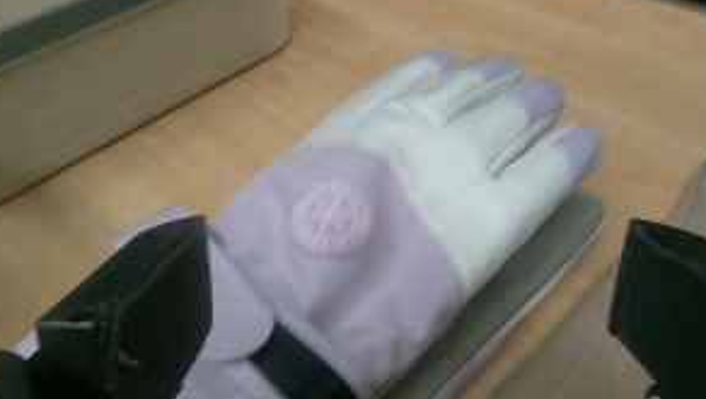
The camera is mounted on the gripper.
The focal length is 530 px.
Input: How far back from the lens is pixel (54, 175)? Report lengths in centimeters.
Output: 31.6 cm
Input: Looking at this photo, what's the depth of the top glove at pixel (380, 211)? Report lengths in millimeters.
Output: 183 mm
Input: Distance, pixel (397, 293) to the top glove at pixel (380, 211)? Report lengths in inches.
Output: 1.1 in
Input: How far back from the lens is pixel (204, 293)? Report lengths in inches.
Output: 3.5 in
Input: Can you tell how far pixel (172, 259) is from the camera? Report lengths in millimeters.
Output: 76 mm
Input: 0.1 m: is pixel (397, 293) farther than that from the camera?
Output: Yes
